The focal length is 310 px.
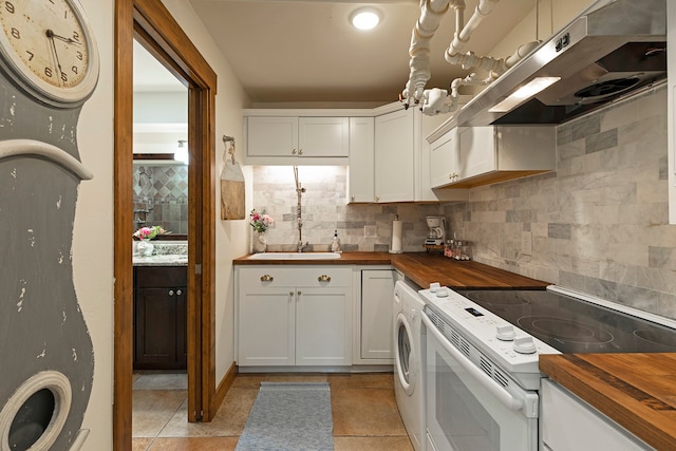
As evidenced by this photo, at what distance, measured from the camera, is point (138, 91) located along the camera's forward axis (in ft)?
9.53

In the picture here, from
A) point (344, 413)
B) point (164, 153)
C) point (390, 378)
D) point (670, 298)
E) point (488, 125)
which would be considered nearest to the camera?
point (670, 298)

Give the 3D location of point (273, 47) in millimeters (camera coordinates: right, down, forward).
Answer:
(-455, -1251, 2197)

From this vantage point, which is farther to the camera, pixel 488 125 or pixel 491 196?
pixel 491 196

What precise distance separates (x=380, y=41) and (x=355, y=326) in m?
2.12

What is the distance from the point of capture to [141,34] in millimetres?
1394

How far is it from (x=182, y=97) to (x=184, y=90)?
72 millimetres

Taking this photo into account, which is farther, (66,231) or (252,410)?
(252,410)

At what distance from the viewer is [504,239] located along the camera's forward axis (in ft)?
6.82

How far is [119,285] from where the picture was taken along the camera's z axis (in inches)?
43.4

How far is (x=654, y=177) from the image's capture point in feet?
3.71

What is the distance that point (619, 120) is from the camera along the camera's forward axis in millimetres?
1261

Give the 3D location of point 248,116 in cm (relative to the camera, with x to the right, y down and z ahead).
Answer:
(-81, -98, 283)

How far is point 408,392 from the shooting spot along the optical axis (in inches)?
69.4

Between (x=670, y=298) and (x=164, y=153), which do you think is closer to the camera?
(x=670, y=298)

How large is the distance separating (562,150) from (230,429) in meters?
2.44

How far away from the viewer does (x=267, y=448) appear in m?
1.74

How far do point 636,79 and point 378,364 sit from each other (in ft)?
7.69

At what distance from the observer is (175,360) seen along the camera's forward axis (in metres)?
2.57

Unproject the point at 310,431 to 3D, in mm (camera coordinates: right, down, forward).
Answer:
(-168, 1235, 1879)

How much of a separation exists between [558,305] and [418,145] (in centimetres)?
170

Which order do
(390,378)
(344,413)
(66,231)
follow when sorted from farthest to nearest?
1. (390,378)
2. (344,413)
3. (66,231)

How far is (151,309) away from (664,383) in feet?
9.60
